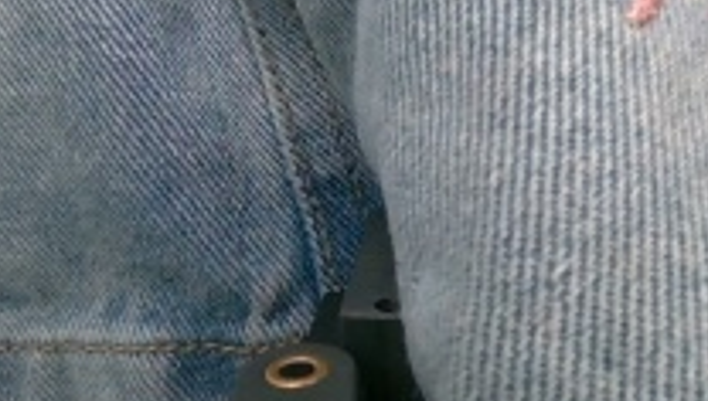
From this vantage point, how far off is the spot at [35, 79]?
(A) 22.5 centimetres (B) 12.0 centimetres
B
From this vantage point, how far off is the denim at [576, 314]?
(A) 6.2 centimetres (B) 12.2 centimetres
A
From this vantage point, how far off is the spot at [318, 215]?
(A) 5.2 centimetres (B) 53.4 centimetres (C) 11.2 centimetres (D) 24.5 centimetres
C
